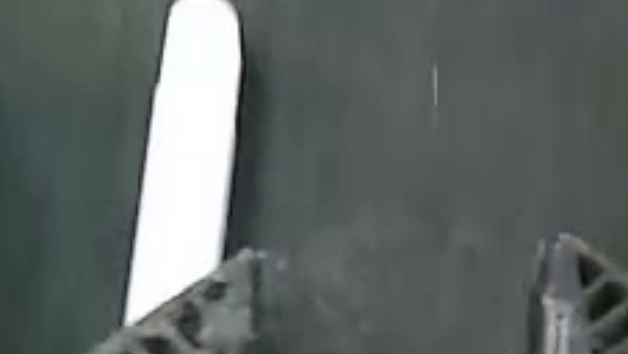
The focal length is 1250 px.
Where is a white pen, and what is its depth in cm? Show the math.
Location: (189, 153)
Edges: (146, 153), (234, 164)
Size in the image = √((234 − 146)² + (164 − 153)²) = 89 px
Real size ≈ 1.5 cm
Depth = focal length × real size ÷ size in the image = 1250 × 1.5 ÷ 89 = 21.1 cm
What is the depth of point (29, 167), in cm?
20.6
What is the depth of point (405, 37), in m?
0.20
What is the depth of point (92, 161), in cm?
20.5
